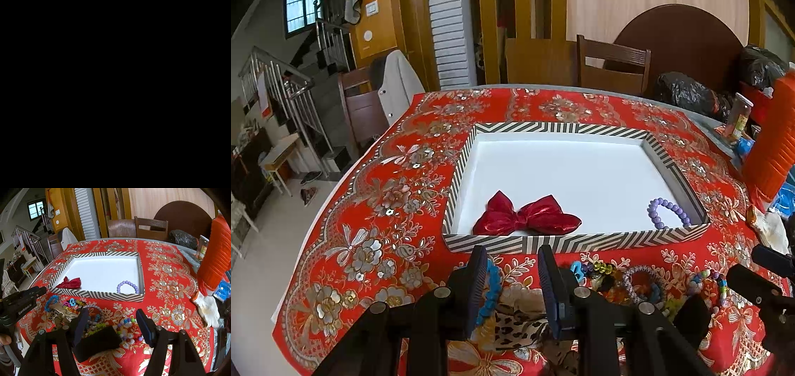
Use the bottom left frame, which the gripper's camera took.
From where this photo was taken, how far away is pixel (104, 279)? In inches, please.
Maybe 12.0 inches.

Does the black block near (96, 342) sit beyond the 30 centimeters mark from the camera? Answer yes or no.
no

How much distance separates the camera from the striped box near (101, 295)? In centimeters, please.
It's roughly 23.4 centimeters from the lens.

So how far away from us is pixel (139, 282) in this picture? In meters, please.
Pixel (139, 282) sits about 0.277 meters away.

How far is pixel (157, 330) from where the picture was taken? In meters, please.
0.069 meters.

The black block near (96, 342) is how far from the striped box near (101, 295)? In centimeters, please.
approx 12.1 centimeters

